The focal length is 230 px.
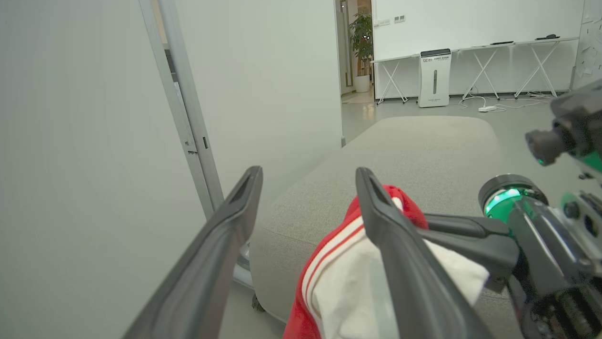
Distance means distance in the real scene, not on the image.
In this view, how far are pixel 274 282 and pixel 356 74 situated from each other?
4.65 meters

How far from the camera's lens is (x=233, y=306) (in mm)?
703

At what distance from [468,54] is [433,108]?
83.2cm

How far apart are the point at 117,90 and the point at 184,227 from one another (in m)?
0.38

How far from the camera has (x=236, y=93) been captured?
0.76m

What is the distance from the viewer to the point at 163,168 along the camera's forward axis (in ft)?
1.94

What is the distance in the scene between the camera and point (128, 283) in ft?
1.78

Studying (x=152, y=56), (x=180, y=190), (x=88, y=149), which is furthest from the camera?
(x=180, y=190)

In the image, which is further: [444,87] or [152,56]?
[444,87]

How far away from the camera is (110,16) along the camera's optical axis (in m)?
0.45

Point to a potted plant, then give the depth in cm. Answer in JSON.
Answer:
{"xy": [363, 26], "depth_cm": 400.5}

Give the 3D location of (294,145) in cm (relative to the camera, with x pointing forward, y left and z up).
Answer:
(105.1, 2.7, 11.0)

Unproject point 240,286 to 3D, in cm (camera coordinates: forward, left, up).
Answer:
(77.0, 19.7, -38.6)

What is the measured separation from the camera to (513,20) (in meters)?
2.55

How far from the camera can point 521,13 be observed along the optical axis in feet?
8.14

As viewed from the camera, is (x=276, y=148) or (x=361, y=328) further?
(x=276, y=148)

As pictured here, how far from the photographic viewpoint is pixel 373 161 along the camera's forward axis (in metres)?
0.68

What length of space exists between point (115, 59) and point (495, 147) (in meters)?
1.02
